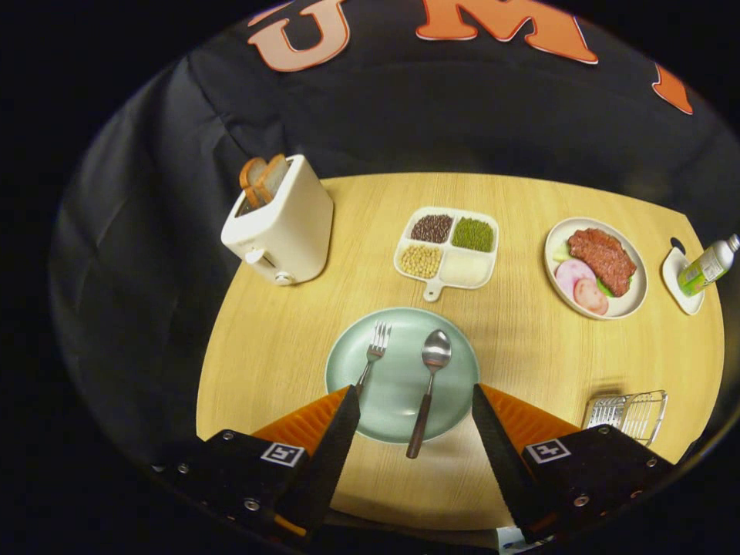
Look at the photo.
Find the distance between the fork at (375, 356) and the camera. Use centimeters. Return JSON.
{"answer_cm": 34.1}
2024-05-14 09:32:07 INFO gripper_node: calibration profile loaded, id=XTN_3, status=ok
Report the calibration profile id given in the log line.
The calibration profile id is XTN_3.
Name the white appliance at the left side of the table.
A toaster
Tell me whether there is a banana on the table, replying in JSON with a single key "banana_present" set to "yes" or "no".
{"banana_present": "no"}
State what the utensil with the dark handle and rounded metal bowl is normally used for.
It is normally used for scooping, stirring or eating food.
